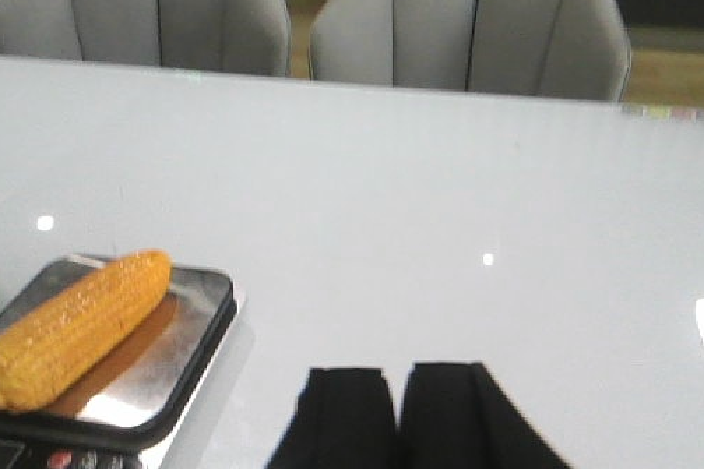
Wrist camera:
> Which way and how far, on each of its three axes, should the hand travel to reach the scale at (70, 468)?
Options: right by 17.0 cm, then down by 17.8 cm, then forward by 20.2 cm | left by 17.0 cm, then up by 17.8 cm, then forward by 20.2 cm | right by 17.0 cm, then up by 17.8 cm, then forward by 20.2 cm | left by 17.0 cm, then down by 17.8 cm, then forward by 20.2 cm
left by 17.0 cm, then down by 17.8 cm, then forward by 20.2 cm
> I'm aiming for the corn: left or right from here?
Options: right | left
left
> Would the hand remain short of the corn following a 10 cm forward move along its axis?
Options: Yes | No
Yes
